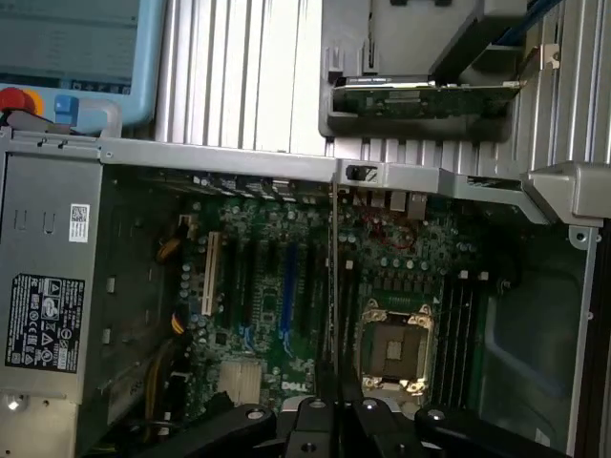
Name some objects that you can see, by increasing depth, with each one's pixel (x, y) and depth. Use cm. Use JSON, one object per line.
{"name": "green computer motherboard", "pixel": [255, 276], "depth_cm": 39.7}
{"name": "open metal computer case", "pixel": [318, 104], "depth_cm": 40.9}

